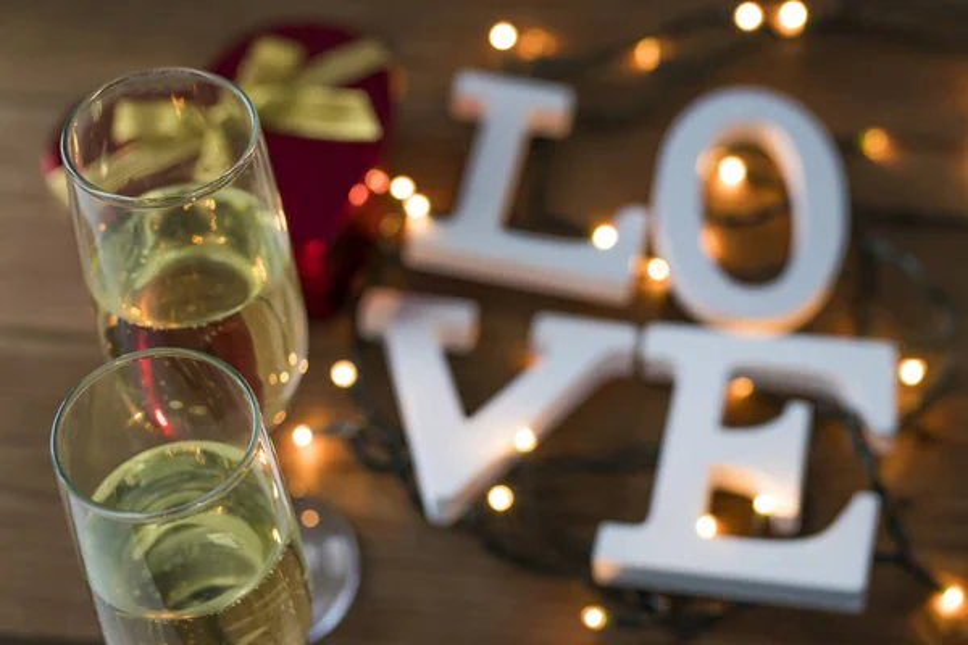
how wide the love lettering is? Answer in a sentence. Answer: My estimate is 21.4 cm.
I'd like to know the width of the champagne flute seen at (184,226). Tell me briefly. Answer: Around 6.3 cm, I'd say.
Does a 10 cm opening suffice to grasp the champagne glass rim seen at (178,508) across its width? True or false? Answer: true
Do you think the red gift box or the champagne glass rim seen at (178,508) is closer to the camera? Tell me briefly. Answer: The champagne glass rim, I think.
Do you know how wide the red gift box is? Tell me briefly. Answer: Approximately 12.0 cm.
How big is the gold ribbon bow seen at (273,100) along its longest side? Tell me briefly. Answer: 13.2 cm or so.
